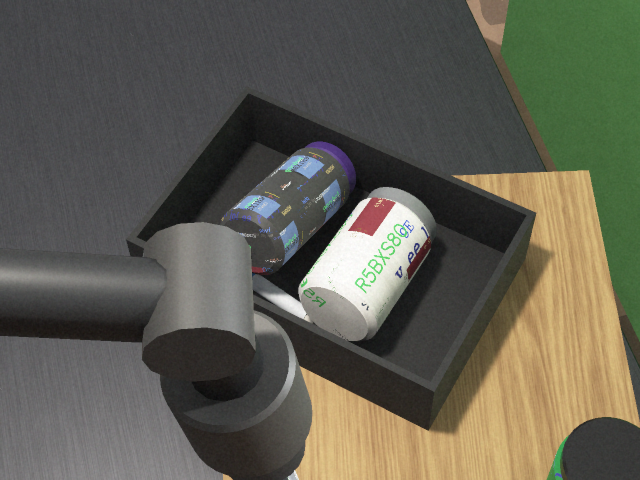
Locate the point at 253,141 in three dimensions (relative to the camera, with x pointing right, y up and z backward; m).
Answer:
(-0.066, 0.098, -1.205)

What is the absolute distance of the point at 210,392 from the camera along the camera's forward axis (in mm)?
619

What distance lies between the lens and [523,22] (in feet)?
6.78

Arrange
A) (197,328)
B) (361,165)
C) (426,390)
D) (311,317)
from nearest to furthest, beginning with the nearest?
(197,328), (426,390), (311,317), (361,165)

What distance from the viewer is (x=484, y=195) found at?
107.8cm

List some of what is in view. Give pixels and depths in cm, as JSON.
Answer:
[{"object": "jar", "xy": [368, 264], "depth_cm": 102.7}]

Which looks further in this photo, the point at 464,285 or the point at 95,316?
the point at 464,285

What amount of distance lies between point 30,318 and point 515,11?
1.67 metres

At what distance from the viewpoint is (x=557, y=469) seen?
0.89 meters

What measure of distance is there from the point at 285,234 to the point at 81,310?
49.5 cm

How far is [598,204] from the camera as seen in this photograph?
6.309 ft

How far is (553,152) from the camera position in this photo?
2.07 metres

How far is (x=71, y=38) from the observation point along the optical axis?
1289mm

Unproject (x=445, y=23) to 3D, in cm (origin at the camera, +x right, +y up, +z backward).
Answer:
(13.4, 23.1, -129.4)

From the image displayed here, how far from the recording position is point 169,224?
1.11 metres

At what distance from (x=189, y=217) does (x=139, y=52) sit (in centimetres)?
23.0

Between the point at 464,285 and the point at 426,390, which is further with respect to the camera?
the point at 464,285

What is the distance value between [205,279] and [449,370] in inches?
18.84
